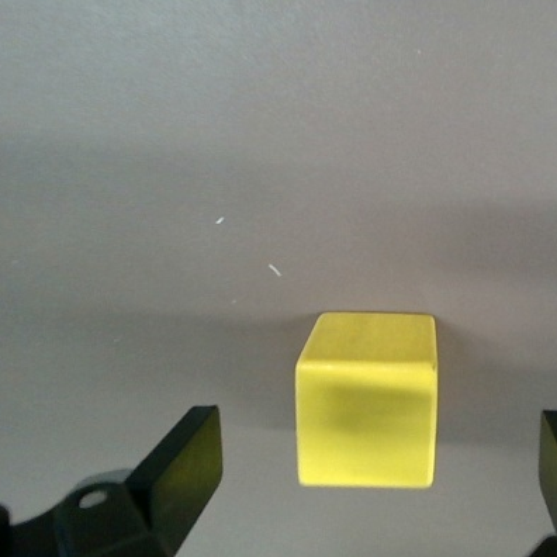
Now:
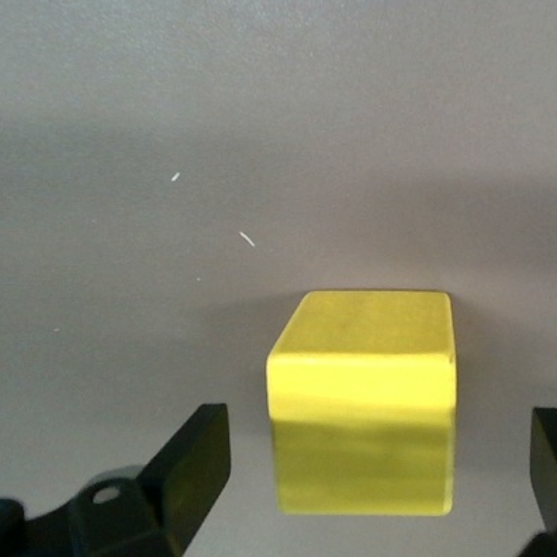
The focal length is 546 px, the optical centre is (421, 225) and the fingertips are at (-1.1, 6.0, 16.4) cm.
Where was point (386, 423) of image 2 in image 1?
[384, 416]
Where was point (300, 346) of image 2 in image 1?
[320, 355]
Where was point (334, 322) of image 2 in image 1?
[345, 337]
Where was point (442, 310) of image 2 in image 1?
[428, 329]
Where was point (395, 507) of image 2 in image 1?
[390, 480]
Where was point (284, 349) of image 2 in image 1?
[309, 357]
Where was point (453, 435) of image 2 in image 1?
[435, 426]
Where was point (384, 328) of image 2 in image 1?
[384, 342]
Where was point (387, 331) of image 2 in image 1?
[386, 344]
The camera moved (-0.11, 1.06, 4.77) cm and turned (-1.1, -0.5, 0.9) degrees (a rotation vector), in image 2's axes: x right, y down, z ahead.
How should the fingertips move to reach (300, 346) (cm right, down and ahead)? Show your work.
Match in image 1: (320, 355)
Lens distortion: small
With the camera's turn undone = (320, 355) rotated by (1.1, 0.5, -0.9) degrees = (327, 345)
Parallax in x = 327 - 300 = 27 px
Pixels from centre = 327 - 421 = -94 px
Depth = (focal length * move right - pixels from centre * move ahead) / parallax = (546 * (-0.11) - (-94) * 4.77) / 27 = (-60.06 - (-448.38)) / 27 = 388.32 / 27 = 14.4 cm
Right of the camera = (x - centre x) * depth / focal length = (300 - 421) * 14.4 / 546 = -3.2 cm
Down from the camera = (y - centre y) * depth / focal length = (346 - 225) * 14.4 / 546 = 3.2 cm
Offset = (right, down, depth) - fingertips = (-3.2, 3.2, 14.4) - (-1.1, 6.0, 16.4) = (-2.1, -2.8, -2.0) cm
Between the fingers? no
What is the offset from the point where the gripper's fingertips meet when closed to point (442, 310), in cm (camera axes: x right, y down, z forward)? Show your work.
Match in image 1: (428, 329)
Lens distortion: small
With the camera's turn undone = (428, 329) rotated by (1.1, 0.5, -0.9) degrees = (434, 318)
Parallax in x = 434 - 442 = -8 px, too small to triangulate
Depth ~ 17.1 cm
Right of the camera = (x - centre x) * depth / focal length = (442 - 421) * 17.1 / 546 = 0.7 cm
Down from the camera = (y - centre y) * depth / focal length = (310 - 225) * 17.1 / 546 = 2.7 cm
Offset = (right, down, depth) - fingertips = (0.7, 2.7, 17.1) - (-1.1, 6.0, 16.4) = (1.8, -3.3, 0.7) cm
Between the fingers? no
